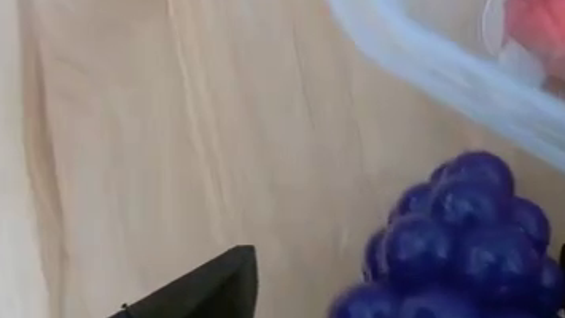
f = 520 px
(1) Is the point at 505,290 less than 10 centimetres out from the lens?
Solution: yes
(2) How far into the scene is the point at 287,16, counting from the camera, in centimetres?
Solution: It's about 14.1 centimetres away.
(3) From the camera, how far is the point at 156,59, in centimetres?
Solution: It's 15.5 centimetres away.
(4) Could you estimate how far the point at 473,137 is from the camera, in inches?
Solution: Maybe 4.7 inches.
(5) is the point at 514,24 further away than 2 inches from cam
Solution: yes
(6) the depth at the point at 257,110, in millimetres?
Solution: Roughly 142 millimetres from the viewpoint.
